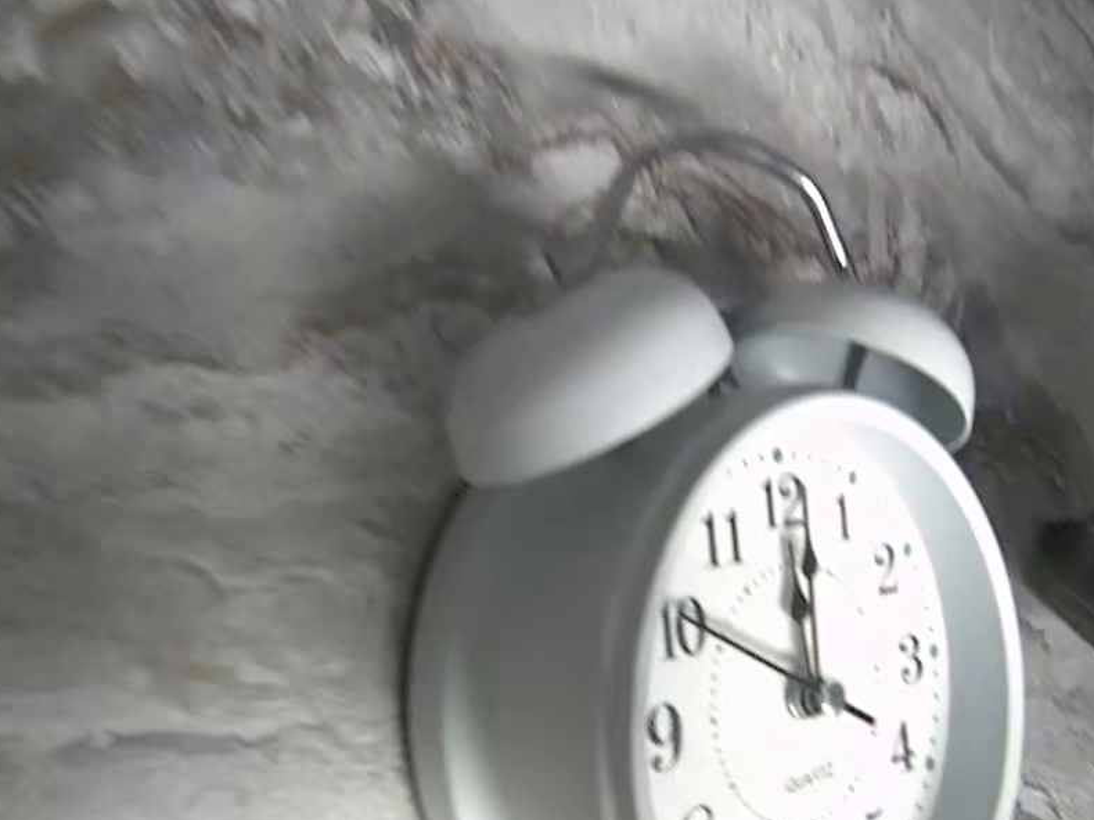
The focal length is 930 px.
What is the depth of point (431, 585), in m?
0.172
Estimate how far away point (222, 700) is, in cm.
15.2
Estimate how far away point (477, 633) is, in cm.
16.0
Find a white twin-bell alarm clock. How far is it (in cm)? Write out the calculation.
Position in the image: (713, 669)
Edge pixels: (414, 785), (963, 475)
Size in the image = sqrt((963 - 414)^2 + (785 - 475)^2) = 630 px
Physical size: about 11.3 cm
Depth = focal length * physical size / size in the image = 930 * 11.3 / 630 = 16.7 cm
